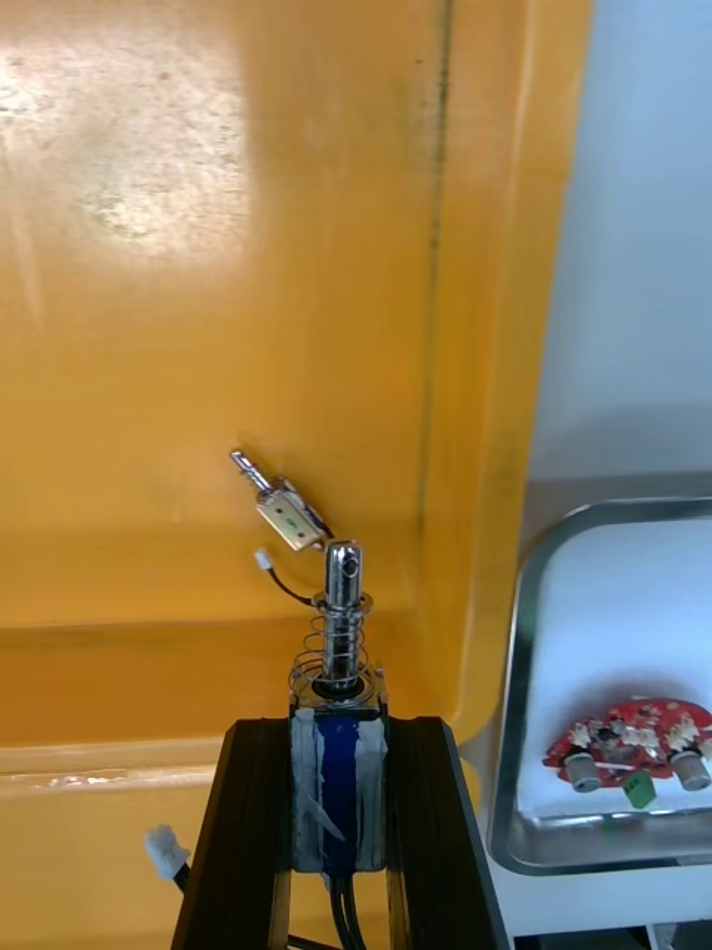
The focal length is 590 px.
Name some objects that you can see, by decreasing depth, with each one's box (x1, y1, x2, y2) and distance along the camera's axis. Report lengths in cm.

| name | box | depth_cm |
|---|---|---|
| metal tray | [490, 497, 712, 876] | 34.5 |
| red circuit board | [543, 698, 712, 787] | 31.2 |
| yellow plastic bin | [0, 0, 589, 950] | 21.6 |

